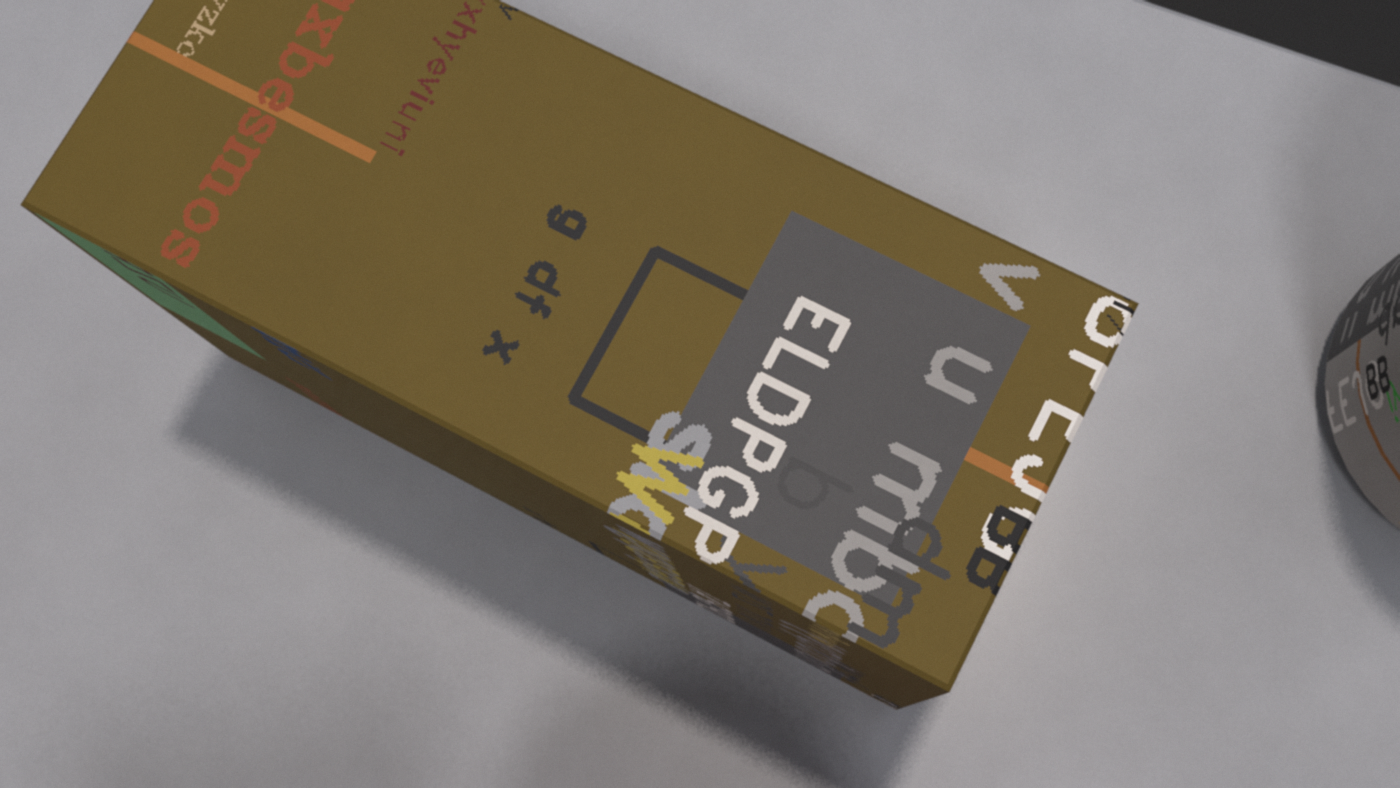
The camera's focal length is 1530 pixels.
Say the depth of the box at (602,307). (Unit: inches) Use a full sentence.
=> The camera depth at the box at (602,307) is 8.9 in.
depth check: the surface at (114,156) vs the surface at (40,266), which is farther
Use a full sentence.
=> As for the surface at (114,156) and the surface at (40,266), the farther away is the surface at (40,266).
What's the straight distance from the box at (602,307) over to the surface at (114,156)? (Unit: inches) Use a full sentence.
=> The 3D distance between the box at (602,307) and the surface at (114,156) comes to 3.1 in.
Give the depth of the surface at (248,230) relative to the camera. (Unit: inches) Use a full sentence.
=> The distance between the lens and the surface at (248,230) is 9.1 in.
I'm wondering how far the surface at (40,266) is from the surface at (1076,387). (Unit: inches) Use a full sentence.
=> A string stretched from the surface at (1076,387) to the surface at (40,266) would measure 9.0 in.
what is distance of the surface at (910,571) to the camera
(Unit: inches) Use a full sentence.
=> The distance between the lens and the surface at (910,571) is 8.4 in.
